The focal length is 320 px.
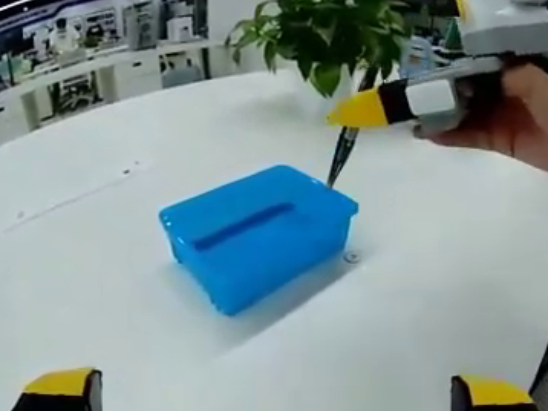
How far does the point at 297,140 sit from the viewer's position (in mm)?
587

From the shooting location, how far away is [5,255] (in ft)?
1.055

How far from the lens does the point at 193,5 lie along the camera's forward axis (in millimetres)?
4219

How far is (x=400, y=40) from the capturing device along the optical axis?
0.591m

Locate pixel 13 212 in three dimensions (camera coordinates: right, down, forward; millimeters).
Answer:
(-429, 7, 403)

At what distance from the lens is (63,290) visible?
28.2cm

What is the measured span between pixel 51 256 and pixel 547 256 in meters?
0.633

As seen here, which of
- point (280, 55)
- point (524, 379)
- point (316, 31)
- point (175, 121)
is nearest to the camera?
point (524, 379)

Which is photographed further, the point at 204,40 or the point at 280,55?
the point at 204,40

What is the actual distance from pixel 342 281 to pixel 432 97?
0.619ft

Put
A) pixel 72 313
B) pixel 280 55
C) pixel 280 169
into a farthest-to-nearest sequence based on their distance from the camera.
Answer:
pixel 280 55
pixel 280 169
pixel 72 313

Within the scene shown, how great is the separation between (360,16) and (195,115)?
427mm

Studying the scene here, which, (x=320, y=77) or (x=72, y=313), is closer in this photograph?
(x=72, y=313)

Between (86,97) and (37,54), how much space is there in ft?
4.270

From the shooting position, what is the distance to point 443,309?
26.4cm

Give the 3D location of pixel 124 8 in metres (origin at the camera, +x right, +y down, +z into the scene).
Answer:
(-2.334, -3.091, 3.981)

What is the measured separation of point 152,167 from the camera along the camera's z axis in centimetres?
50.4

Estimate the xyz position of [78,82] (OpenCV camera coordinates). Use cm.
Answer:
(-253.6, -162.1, 343.2)

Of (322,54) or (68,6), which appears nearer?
(322,54)

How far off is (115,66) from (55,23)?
255.4cm

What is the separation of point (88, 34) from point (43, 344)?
5.297m

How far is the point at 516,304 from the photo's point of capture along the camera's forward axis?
256 millimetres

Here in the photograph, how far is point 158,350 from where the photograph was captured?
0.235 metres
